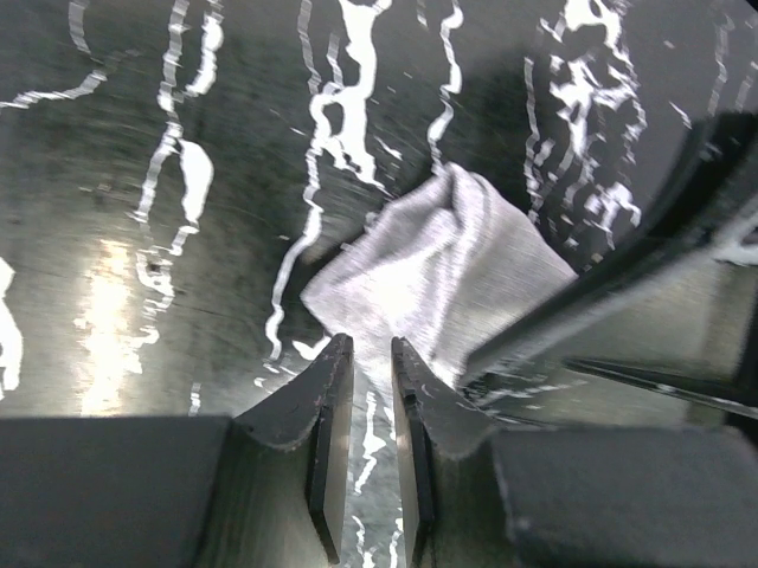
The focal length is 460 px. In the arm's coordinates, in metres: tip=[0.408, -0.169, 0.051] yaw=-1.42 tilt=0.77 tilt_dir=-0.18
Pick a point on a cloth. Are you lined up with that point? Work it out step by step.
Cloth: at (451, 263)
Spot straight below the gripper: (351, 326)
Gap right in the picture ≈ 0.036 m
Gap up in the picture ≈ 0.025 m
Picture right, in the arm's axes = (cos(yaw), sin(yaw)) = (cos(-1.42), sin(-1.42)) = (0.150, -0.989)
Picture up, in the arm's axes = (-sin(yaw), cos(yaw)) = (0.989, 0.150)
Move = gap right * picture right + gap up * picture up = 0.036 * (0.150, -0.989) + 0.025 * (0.989, 0.150) = (0.030, -0.032) m
New position = tip + move = (0.408, -0.169) + (0.030, -0.032) = (0.438, -0.201) m
Distance to move = sqrt(0.030^2 + (-0.032)^2) = 0.044 m
Lined up (within 0.02 m)? 0.044 >= 0.02, so no
